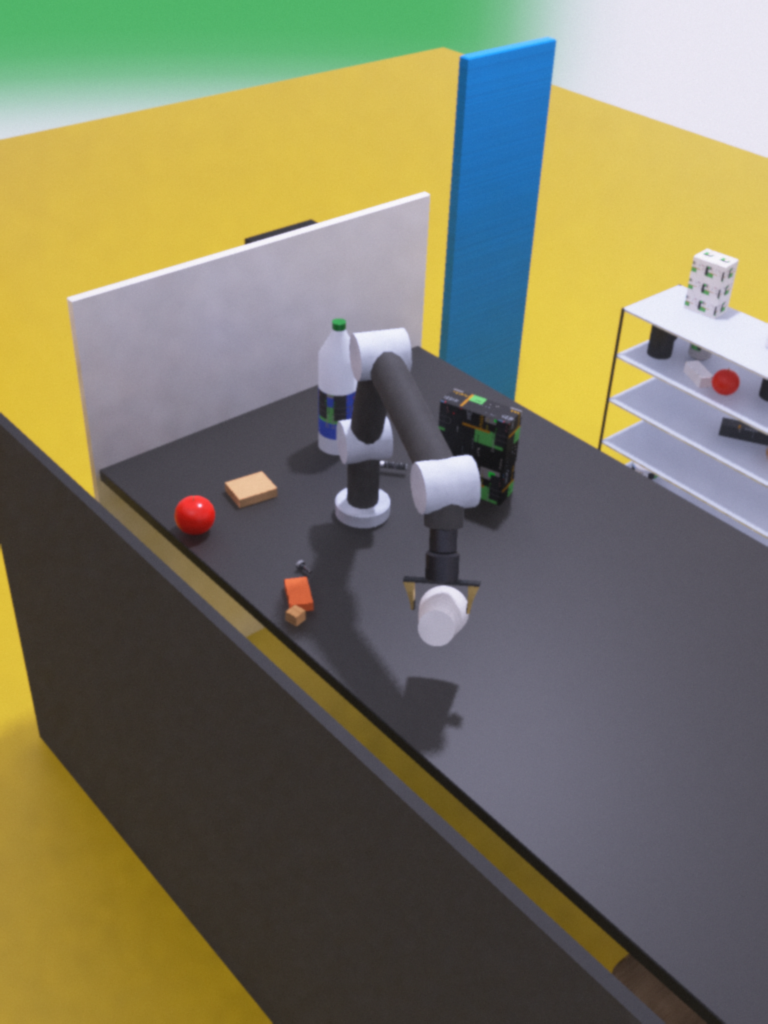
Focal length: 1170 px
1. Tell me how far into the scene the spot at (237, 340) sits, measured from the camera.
The spot at (237, 340) appears at a camera distance of 8.7 feet.
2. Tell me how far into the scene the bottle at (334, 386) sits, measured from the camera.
The bottle at (334, 386) appears at a camera distance of 8.3 feet.
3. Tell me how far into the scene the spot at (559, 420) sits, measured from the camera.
The spot at (559, 420) appears at a camera distance of 13.5 feet.
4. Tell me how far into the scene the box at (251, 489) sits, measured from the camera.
The box at (251, 489) appears at a camera distance of 8.1 feet.
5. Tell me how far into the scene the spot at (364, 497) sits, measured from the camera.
The spot at (364, 497) appears at a camera distance of 7.9 feet.
